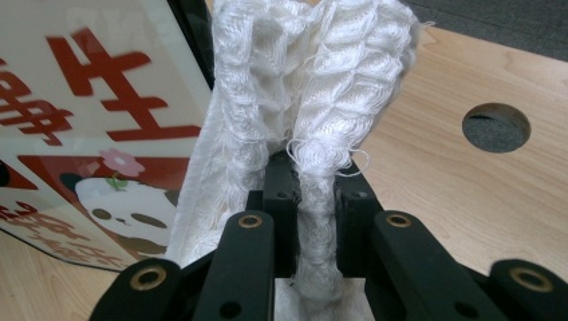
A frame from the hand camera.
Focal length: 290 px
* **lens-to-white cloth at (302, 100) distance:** 0.095 m
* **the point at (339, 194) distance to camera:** 0.083 m
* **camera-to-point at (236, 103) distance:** 0.091 m
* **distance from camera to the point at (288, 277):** 0.081 m
